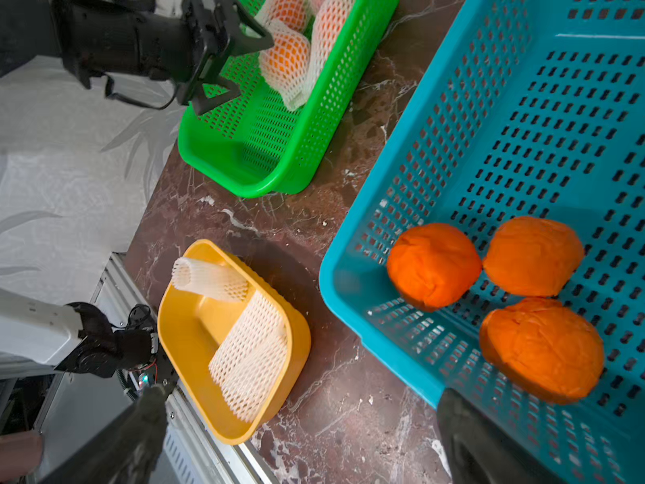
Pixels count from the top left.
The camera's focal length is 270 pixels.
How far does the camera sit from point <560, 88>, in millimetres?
275 mm.
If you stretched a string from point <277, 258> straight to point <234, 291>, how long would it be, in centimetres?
7.6 cm.
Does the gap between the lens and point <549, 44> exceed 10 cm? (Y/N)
Y.
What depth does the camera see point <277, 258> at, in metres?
0.399 m.
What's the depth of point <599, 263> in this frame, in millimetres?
238 mm.
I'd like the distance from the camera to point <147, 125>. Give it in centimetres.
61.7 cm.
